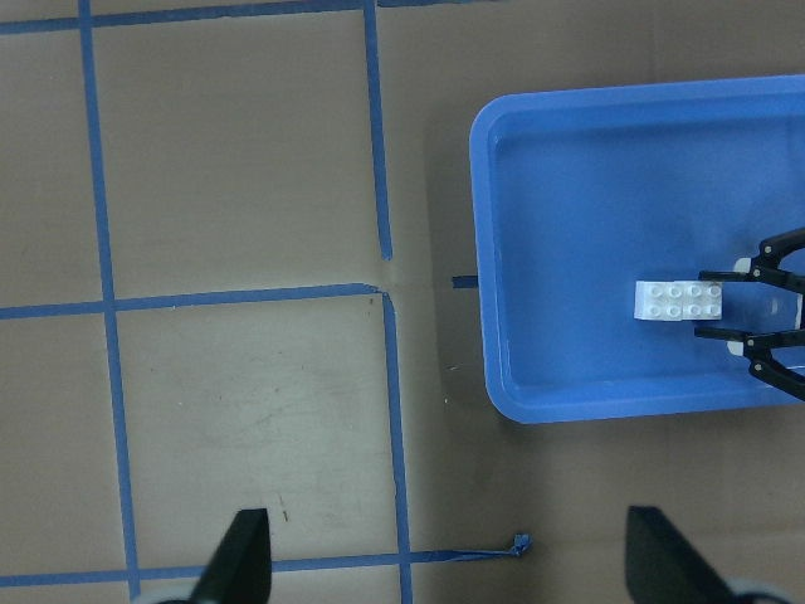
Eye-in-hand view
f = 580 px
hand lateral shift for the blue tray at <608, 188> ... Right 16 cm.
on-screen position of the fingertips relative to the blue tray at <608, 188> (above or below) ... Below.
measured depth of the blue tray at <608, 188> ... 50 cm.
